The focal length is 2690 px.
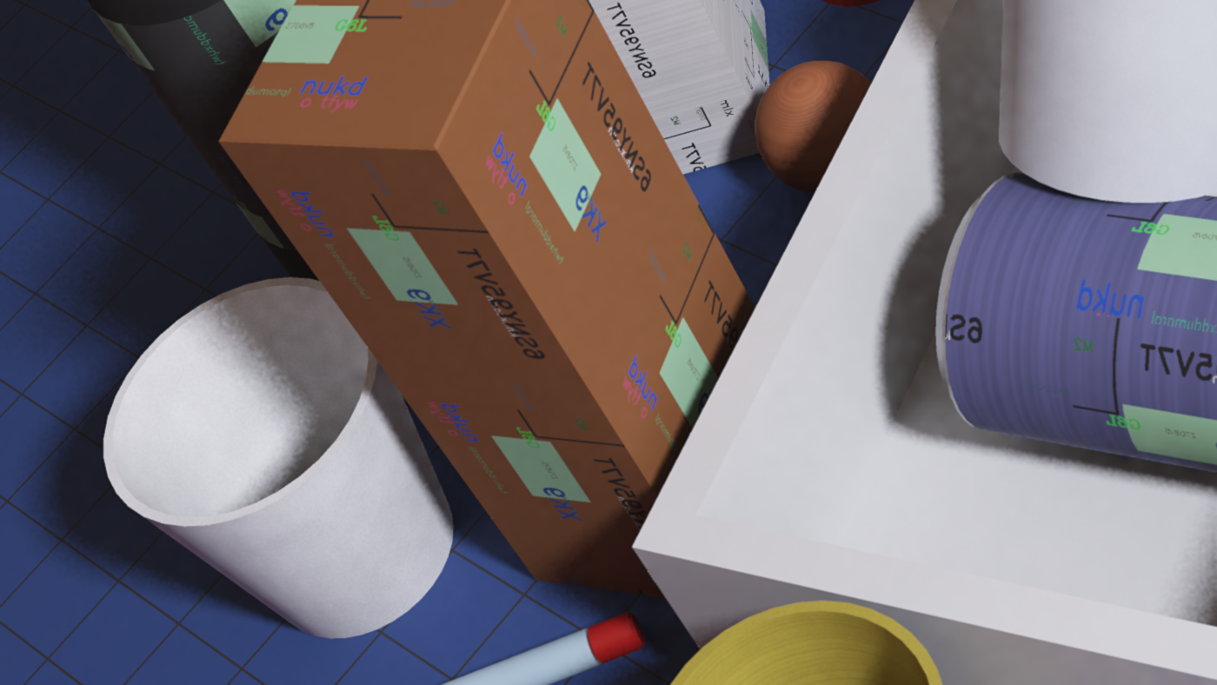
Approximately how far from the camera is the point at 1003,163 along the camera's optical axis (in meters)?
0.841

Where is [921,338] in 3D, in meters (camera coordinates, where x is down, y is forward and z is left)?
(-0.001, 0.811, -0.094)

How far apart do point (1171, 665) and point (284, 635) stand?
31.7cm

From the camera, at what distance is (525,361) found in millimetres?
710

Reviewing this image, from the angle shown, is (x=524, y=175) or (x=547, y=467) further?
(x=547, y=467)

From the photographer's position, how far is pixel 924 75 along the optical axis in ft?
2.585

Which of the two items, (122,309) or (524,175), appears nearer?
(524,175)

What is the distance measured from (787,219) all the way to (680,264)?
0.133 metres

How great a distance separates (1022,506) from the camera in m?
0.768

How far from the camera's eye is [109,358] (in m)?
0.957

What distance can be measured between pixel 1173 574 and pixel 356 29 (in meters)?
0.266

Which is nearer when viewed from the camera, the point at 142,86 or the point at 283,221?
the point at 283,221

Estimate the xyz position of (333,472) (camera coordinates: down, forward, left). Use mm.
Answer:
(37, 770, 79)

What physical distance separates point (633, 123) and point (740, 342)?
0.234ft

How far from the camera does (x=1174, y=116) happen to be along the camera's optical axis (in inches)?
28.00

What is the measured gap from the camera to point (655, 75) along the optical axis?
86.9cm

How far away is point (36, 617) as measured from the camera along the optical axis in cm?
89.2

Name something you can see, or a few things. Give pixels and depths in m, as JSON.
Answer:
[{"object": "ball", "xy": [808, 120], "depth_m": 0.843}]
